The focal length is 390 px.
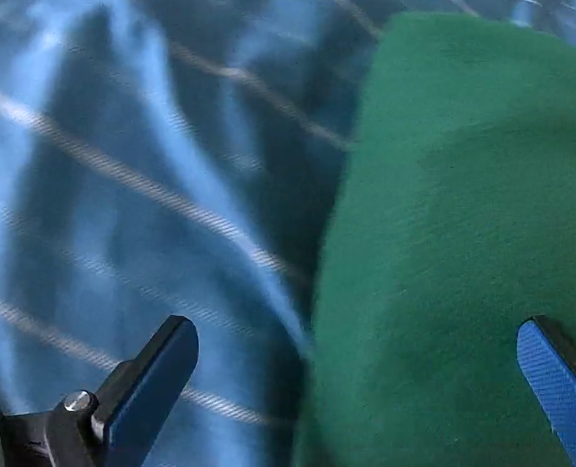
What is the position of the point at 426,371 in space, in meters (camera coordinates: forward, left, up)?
(0.100, -0.038, -0.040)

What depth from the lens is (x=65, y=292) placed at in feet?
0.429

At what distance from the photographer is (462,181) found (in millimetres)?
105

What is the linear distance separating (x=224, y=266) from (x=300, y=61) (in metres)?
0.095

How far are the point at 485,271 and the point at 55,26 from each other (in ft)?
0.614

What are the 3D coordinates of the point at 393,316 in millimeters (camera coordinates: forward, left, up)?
(104, -29, -24)

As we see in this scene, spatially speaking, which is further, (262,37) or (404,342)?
(262,37)

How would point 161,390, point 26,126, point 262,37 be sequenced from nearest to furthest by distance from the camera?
point 161,390
point 26,126
point 262,37

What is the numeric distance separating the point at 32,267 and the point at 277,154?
0.111 metres

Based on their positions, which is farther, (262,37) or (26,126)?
(262,37)

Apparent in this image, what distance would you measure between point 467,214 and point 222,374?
10.9 centimetres

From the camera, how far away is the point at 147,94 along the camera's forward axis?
142mm

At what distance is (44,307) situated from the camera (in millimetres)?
128

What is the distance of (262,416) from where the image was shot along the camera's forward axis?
14.9cm

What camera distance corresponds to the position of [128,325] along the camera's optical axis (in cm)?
13.8

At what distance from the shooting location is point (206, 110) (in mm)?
148

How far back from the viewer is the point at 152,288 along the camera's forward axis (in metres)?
0.142

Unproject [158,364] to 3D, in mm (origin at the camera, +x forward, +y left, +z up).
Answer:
(92, 34, -33)

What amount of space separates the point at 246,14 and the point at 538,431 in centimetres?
19.8

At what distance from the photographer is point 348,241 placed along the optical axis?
0.123m

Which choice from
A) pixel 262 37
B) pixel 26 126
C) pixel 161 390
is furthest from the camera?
pixel 262 37

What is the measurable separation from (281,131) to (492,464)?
0.480ft

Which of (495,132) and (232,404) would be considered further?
(232,404)
